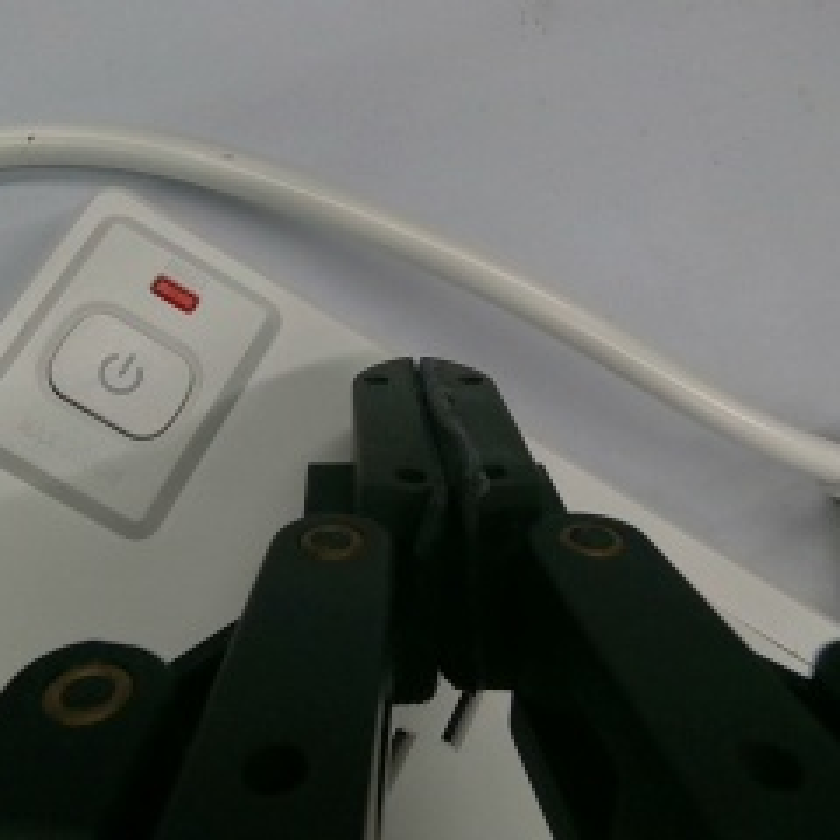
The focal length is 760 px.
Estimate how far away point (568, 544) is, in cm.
7.3
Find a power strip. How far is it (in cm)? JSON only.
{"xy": [89, 498], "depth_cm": 9.9}
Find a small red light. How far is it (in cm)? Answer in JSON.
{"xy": [176, 292], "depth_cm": 10.7}
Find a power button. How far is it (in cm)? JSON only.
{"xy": [120, 376], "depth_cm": 10.3}
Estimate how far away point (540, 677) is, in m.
0.074
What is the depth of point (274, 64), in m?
0.146
